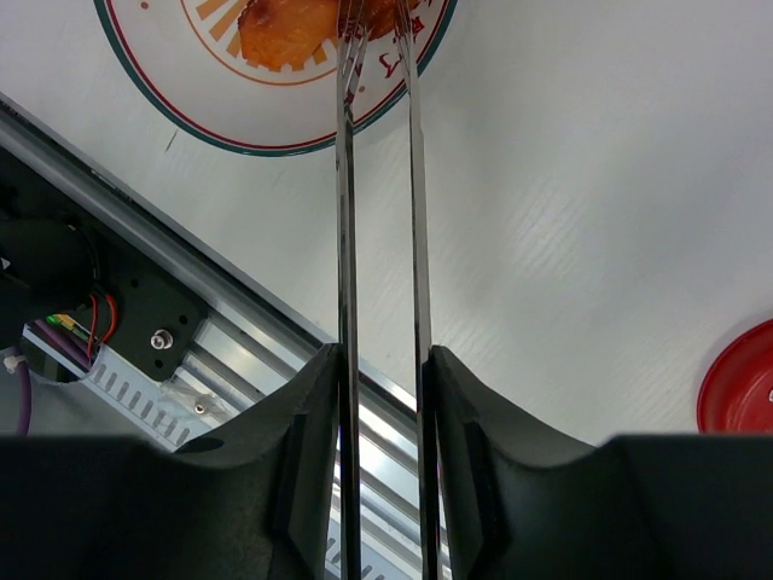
Is the aluminium rail at pixel (232, 348) more than 10 cm from the gripper's fingertips in a straight line?
=> yes
Horizontally, is the plate at pixel (290, 141) to the left or right of the gripper in the frame?
=> left
Answer down or up: on screen, which way is the plate at pixel (290, 141) from the aluminium rail at pixel (232, 348)?
=> up
Would 10 cm of travel straight ahead put the fingertips further forward than the plate at pixel (290, 141)?
=> no
